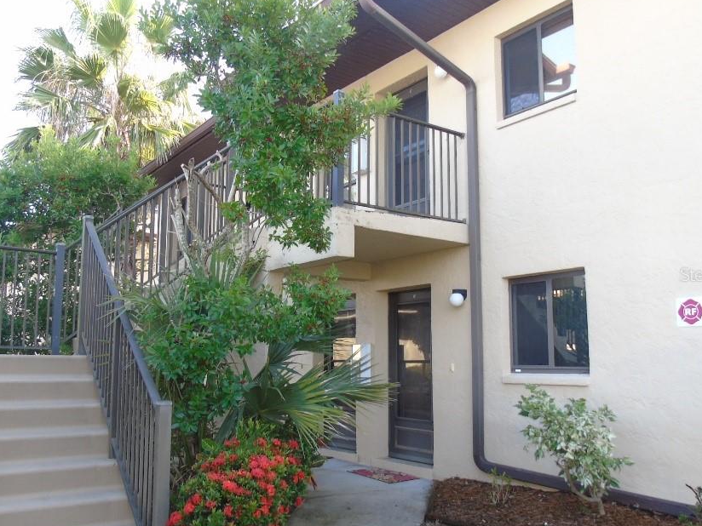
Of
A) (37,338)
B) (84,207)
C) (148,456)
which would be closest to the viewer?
(148,456)

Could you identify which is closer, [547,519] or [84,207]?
[547,519]

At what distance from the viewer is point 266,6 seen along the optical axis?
195 inches

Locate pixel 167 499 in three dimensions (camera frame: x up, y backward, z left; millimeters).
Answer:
(-1489, -4057, 1156)

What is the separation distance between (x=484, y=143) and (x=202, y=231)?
3381mm

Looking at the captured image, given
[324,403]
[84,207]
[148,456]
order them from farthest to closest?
[84,207], [324,403], [148,456]

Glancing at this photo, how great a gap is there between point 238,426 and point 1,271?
4636mm

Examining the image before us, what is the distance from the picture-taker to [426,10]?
7860 mm

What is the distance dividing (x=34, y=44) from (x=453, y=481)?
501 inches

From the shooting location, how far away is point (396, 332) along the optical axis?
8603mm

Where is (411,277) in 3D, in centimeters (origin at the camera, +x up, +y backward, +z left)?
(-18, -814, -75)

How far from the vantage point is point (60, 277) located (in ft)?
22.3

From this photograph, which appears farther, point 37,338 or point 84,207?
point 84,207

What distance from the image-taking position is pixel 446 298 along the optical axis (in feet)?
25.1

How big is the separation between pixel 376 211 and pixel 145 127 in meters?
9.46

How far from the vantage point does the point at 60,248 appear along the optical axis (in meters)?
6.83

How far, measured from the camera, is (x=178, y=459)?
16.7 feet

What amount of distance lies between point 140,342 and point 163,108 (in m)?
11.3

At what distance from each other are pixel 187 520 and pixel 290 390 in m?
1.45

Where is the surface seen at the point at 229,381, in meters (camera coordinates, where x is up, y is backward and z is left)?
(-0.85, -4.63, 0.87)

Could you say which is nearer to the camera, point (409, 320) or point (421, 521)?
point (421, 521)

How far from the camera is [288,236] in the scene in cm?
518

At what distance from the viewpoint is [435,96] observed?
831 centimetres
